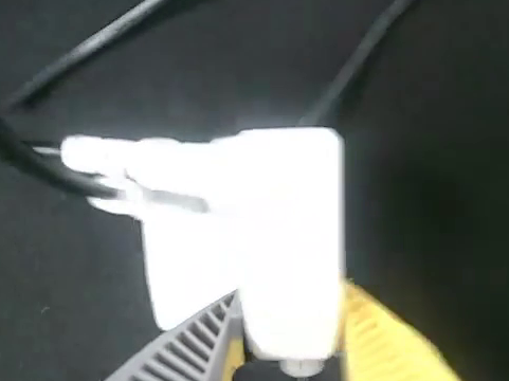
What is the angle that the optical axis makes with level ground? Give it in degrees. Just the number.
81
